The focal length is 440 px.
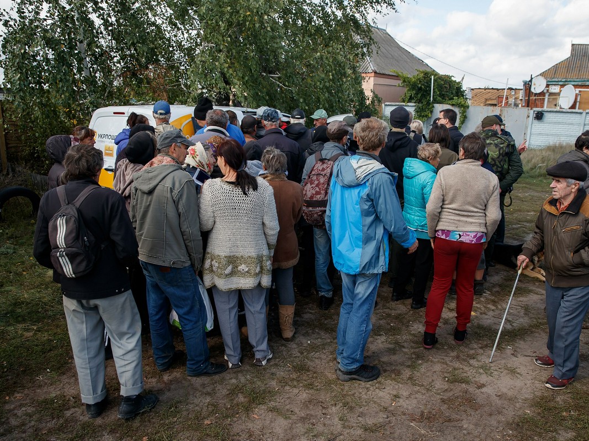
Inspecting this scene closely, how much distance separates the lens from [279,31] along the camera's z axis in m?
9.26

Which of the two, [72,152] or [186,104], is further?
[186,104]

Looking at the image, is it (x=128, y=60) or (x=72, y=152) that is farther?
(x=128, y=60)

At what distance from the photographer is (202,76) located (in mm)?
8873

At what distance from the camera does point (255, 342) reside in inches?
147

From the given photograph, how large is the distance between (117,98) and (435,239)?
27.0 ft

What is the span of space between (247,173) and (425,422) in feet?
7.19

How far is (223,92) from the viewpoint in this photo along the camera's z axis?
30.7 ft

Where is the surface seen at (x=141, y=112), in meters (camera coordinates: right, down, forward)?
(-2.11, -1.49, 6.14)

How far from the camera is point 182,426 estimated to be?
3.02 metres

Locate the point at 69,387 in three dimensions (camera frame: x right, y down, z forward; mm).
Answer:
(-1733, 1293, 3461)

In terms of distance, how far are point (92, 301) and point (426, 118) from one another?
23167mm

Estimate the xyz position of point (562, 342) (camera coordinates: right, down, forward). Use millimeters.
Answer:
(2050, 936, 3344)

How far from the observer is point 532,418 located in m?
3.07

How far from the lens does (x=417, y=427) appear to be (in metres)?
3.00

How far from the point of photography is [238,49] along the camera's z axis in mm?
8982

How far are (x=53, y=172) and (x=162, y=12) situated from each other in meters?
6.85

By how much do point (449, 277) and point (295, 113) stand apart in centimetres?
392

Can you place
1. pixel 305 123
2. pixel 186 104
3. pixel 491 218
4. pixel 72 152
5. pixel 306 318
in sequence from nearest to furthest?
pixel 72 152 → pixel 491 218 → pixel 306 318 → pixel 186 104 → pixel 305 123

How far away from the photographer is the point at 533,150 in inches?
619

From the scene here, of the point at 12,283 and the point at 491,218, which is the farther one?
the point at 12,283

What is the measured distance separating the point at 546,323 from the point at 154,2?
9.76 m

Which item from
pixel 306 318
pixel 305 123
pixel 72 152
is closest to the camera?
pixel 72 152
